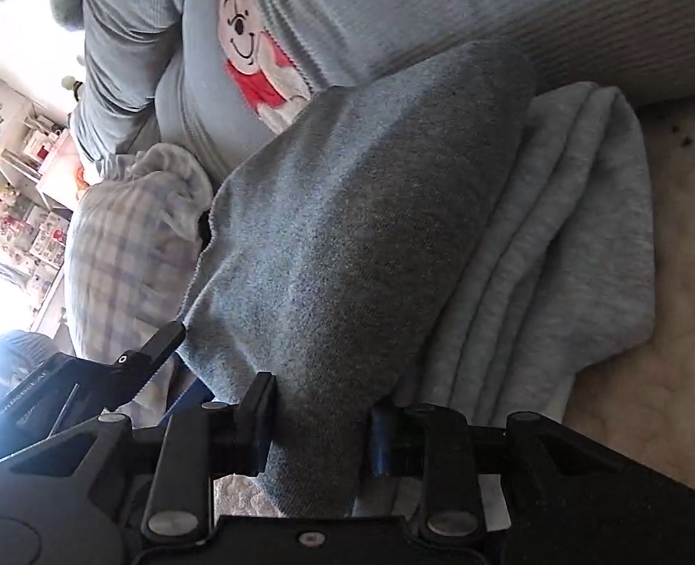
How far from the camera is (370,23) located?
195 millimetres

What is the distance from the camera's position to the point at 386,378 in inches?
4.37

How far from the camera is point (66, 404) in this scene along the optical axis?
175mm

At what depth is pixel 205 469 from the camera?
0.070 m

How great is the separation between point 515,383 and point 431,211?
0.182ft

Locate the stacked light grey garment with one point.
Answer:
(567,240)

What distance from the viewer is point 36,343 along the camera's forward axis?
1.584 meters

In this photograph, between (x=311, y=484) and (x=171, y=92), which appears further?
(x=171, y=92)

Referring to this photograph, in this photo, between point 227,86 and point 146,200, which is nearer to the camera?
point 227,86

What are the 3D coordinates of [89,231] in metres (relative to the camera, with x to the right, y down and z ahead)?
(-0.368, -0.072, 0.608)

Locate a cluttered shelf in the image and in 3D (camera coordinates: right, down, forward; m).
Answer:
(15, 145), at (-1.481, -0.613, 1.693)

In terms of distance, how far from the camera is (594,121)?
12.8cm

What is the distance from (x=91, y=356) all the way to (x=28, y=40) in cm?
114.2

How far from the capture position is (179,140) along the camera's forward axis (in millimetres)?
541

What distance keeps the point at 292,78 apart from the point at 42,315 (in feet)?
7.290

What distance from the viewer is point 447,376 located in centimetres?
12.3

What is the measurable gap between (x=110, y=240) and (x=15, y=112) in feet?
5.457

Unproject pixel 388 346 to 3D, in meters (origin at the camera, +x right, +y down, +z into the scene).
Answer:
(0.010, 0.015, 0.112)

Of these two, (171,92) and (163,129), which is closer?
(171,92)
